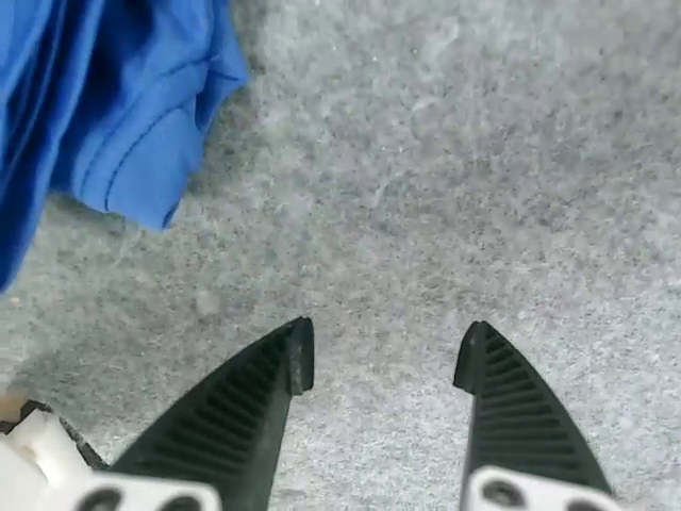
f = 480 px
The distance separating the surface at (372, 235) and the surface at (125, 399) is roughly five inches.
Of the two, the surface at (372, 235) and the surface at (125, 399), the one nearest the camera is the surface at (372, 235).
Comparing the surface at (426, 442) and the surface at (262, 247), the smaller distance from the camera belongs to the surface at (262, 247).
